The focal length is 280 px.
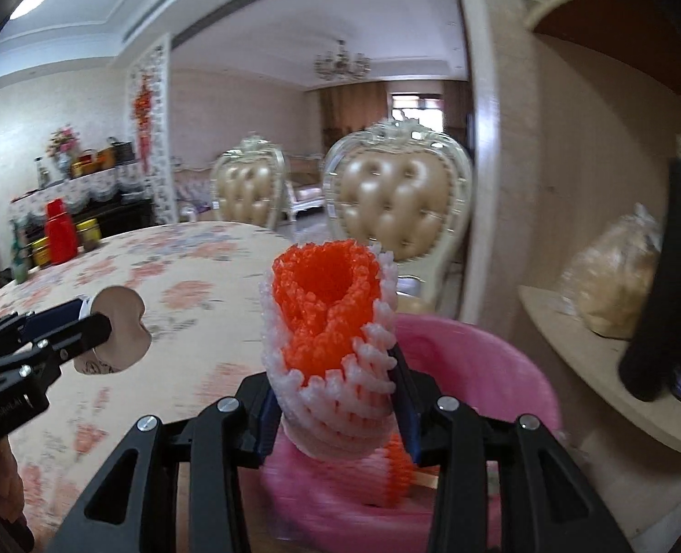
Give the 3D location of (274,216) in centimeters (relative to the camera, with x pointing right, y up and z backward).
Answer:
(-31.2, 28.9, -129.7)

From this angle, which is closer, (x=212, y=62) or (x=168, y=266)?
(x=168, y=266)

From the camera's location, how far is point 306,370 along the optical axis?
84 mm

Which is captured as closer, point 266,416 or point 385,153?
point 266,416

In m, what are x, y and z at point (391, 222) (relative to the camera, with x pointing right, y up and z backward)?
(0.171, 0.181, -0.922)

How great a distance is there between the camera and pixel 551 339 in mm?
228

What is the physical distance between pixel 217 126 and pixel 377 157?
11.811ft

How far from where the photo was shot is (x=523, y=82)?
23.7 centimetres

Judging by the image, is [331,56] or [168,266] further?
[331,56]

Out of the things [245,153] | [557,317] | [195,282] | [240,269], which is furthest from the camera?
[245,153]

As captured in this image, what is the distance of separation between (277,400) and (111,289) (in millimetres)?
131

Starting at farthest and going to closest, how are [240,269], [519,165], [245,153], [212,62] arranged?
[212,62] > [245,153] > [240,269] > [519,165]

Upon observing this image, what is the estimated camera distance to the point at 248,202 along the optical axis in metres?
1.325

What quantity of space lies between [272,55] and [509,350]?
4.541 meters

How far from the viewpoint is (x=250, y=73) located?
137.82 inches

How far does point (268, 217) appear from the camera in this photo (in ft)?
4.275

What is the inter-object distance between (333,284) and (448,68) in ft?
16.522

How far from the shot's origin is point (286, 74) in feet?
12.813

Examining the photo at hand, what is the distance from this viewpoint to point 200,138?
3.201 m

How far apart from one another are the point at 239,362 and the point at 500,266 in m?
0.356

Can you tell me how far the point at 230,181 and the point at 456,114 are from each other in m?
4.477

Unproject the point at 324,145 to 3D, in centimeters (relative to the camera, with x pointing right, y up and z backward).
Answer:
(-34.4, 276.4, -550.1)

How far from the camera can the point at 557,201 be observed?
26.8 centimetres
